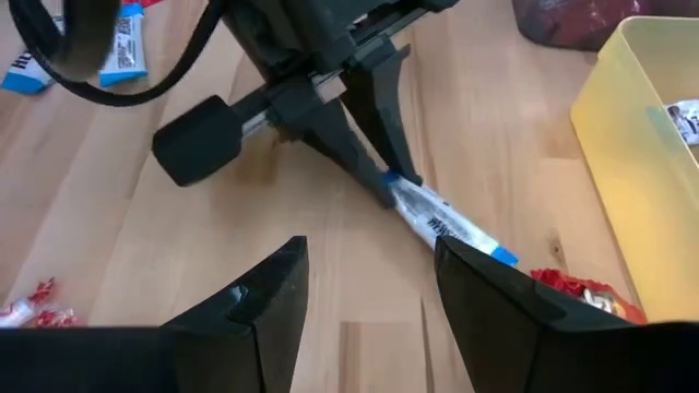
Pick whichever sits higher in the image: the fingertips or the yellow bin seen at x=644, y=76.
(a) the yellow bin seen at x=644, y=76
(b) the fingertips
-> a
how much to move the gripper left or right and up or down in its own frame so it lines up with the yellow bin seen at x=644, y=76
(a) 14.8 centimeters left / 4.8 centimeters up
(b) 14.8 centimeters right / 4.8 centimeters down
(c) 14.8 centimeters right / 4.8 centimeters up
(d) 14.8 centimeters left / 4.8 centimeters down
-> c
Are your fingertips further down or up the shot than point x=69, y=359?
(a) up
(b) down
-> a
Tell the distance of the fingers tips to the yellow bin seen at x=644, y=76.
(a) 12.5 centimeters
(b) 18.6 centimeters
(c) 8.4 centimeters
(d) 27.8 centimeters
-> b
